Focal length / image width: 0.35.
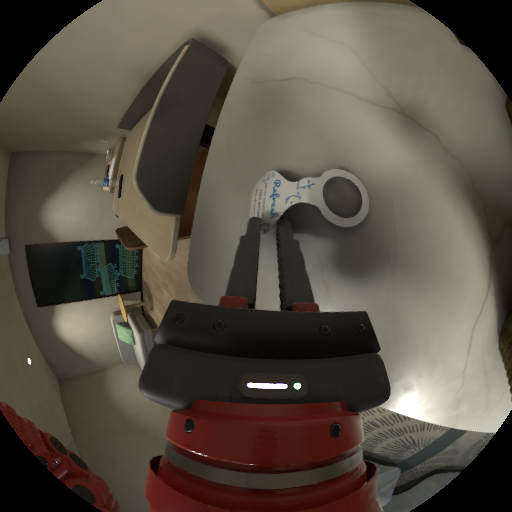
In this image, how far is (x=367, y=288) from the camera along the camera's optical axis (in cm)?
12.9

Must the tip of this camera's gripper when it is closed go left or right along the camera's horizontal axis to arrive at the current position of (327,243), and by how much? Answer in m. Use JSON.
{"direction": "right", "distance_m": 0.051}

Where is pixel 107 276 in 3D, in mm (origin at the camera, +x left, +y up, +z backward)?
(2635, -364, -2415)

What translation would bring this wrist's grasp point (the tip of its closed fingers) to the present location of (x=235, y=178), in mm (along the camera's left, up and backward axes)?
(37, 68, -43)

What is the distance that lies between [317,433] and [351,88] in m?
0.242

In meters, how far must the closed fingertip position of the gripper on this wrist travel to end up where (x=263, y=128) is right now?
0.125

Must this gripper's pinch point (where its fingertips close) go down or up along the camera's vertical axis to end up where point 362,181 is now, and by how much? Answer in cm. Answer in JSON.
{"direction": "up", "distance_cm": 3.5}

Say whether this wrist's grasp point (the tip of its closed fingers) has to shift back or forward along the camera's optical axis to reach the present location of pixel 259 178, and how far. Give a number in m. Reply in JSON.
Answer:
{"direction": "forward", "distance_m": 0.022}

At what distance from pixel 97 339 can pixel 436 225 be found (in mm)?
4444

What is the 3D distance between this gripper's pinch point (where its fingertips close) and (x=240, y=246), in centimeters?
5.7

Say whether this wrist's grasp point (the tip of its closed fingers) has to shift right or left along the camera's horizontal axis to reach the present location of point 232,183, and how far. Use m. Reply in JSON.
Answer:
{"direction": "left", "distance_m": 0.041}

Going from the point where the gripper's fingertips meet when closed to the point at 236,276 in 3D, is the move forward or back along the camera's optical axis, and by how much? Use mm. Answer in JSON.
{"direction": "back", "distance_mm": 73}

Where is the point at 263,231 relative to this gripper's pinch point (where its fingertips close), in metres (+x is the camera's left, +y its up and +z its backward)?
(0.005, -0.005, -0.003)

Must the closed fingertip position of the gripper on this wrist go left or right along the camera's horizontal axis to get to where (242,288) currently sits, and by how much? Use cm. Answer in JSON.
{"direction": "left", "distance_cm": 1.8}

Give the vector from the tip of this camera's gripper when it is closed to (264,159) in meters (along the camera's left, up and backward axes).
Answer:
(0.002, 0.080, -0.016)

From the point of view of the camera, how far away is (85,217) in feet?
6.072

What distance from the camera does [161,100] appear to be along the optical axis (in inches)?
9.85

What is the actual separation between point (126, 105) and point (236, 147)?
1.105 m

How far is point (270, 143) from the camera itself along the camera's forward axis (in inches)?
6.87

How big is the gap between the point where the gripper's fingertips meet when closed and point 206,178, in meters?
0.144
